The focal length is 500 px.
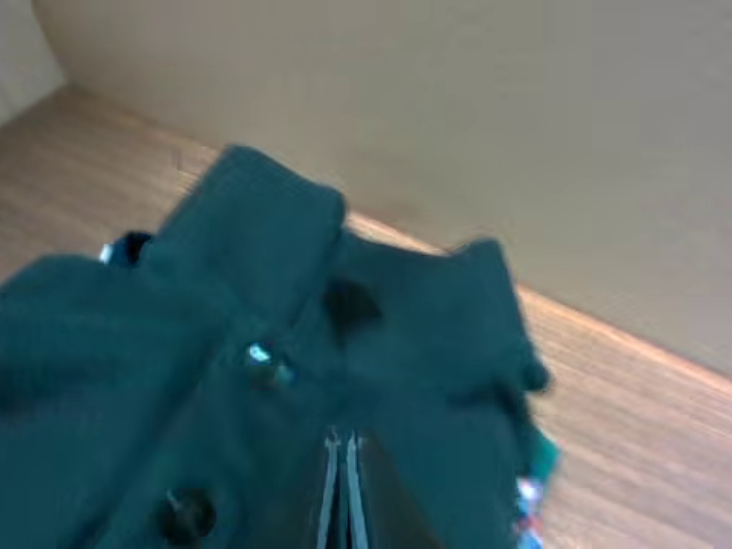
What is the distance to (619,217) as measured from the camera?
0.258 metres

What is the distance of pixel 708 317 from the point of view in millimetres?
280

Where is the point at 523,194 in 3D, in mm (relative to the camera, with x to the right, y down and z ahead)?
(87, -44, 275)

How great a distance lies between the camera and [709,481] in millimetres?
269

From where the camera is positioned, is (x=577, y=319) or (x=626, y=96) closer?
(x=626, y=96)

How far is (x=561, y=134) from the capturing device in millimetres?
239

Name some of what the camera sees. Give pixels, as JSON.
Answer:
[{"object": "black shirt", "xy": [241, 305]}]

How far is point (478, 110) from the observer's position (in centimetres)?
25.1

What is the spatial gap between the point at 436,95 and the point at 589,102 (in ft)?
0.238

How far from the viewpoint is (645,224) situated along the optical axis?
25.5 cm

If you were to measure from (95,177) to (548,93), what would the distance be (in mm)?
305

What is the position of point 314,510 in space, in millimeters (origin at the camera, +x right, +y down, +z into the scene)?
(-7, 30, 63)

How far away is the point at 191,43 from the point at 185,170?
92 mm

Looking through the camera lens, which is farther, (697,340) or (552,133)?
(697,340)

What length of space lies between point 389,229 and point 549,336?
126 millimetres

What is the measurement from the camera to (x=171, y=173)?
1.180ft

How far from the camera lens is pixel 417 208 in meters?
0.322
